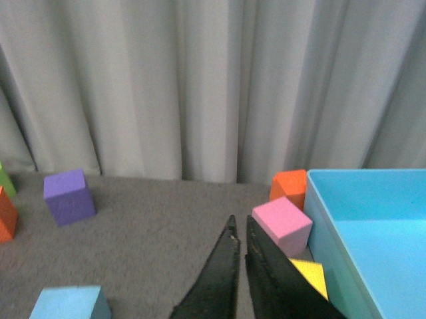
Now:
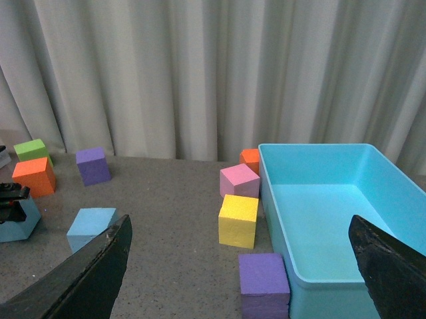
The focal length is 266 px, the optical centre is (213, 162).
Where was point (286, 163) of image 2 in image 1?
[340, 195]
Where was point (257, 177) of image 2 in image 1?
[309, 222]
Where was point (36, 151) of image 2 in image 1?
out of view
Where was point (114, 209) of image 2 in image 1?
[98, 288]
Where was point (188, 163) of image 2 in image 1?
[199, 187]
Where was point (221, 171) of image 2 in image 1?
[254, 210]
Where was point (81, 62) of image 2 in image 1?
[48, 49]
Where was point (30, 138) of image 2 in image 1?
out of view
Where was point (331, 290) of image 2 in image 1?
out of view
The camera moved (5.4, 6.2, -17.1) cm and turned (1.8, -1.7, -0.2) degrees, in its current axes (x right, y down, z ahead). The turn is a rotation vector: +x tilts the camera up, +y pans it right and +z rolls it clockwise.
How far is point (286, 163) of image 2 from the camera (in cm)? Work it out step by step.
Same point in image 1: (340, 195)
Lens distortion: small
With the camera's turn undone = (340, 195) rotated by (-1.8, 1.7, 0.2) degrees = (350, 205)
Parallax in x = 350 − 286 = 64 px
Pixels from centre = 350 − 213 = 137 px
Depth = (focal length × move right − pixels from centre × move ahead) ÷ parallax = (266 × 5.4 − 137 × (-17.1)) ÷ 64 = (1436.4 − (-2342.7)) ÷ 64 = 3779.1 ÷ 64 = 59.0 cm
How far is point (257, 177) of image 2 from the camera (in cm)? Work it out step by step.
Same point in image 1: (309, 222)
Lens distortion: small
With the camera's turn undone = (309, 222) rotated by (-1.8, 1.7, 0.2) degrees = (319, 232)
Parallax in x = 319 − 257 = 62 px
Pixels from centre = 319 − 213 = 106 px
Depth = (focal length × move right − pixels from centre × move ahead) ÷ parallax = (266 × 5.4 − 106 × (-17.1)) ÷ 62 = (1436.4 − (-1812.6)) ÷ 62 = 3249 ÷ 62 = 52.4 cm
